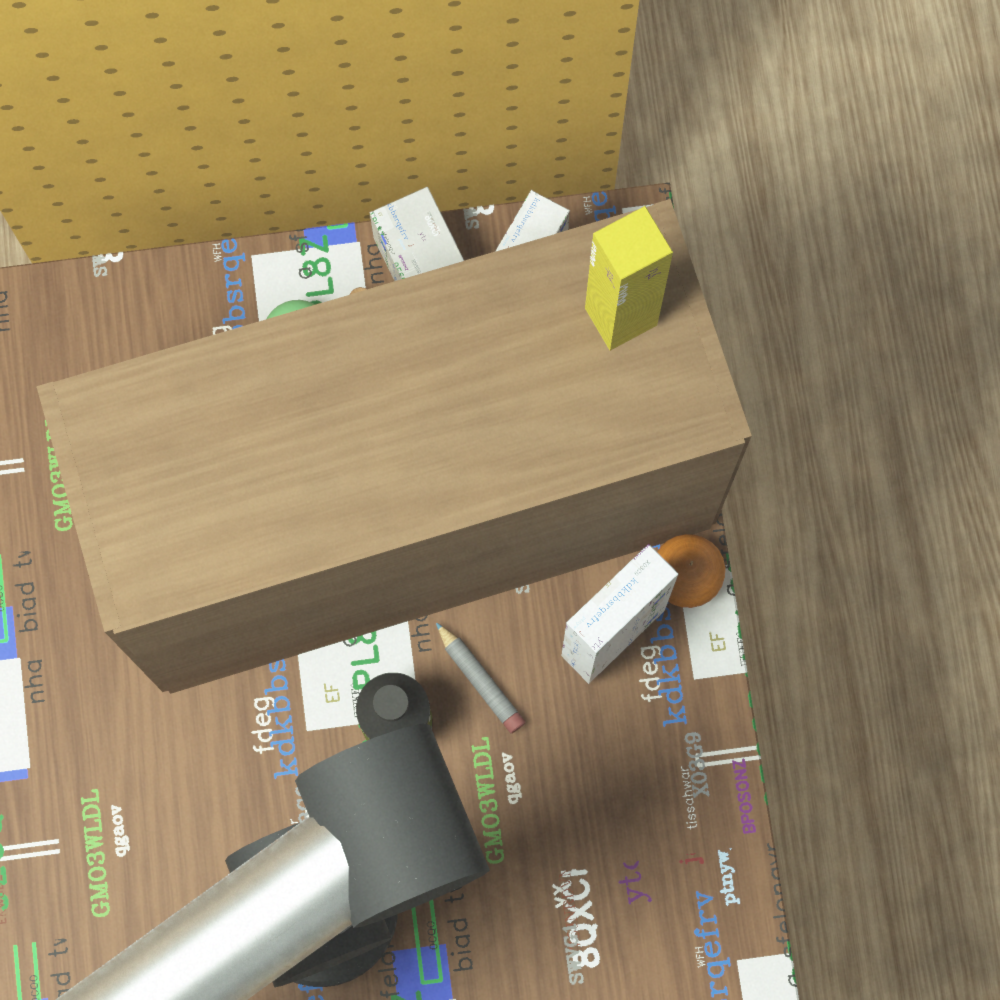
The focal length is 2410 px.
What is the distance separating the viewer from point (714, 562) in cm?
217.1

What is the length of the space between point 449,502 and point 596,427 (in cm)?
13.2

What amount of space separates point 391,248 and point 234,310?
0.173m

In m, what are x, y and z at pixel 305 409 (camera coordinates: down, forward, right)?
(-0.072, 1.919, -0.155)

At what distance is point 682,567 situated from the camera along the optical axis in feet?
7.101

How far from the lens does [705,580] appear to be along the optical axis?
7.106 ft

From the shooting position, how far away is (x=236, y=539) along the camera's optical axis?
74.64 inches

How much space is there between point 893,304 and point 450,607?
112.2 centimetres

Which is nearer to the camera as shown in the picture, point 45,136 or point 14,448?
point 14,448

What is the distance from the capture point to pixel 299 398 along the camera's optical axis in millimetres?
1921

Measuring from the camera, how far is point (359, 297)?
76.37 inches

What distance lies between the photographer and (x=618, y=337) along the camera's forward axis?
1.903 m

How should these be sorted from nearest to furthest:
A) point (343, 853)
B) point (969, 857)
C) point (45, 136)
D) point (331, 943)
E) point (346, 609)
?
1. point (343, 853)
2. point (331, 943)
3. point (346, 609)
4. point (45, 136)
5. point (969, 857)

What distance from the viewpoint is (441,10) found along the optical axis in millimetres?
2418

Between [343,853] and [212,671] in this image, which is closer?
[343,853]

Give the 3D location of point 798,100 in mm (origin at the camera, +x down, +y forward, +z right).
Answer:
(-528, 3185, 395)

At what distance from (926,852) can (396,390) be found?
131.6 cm
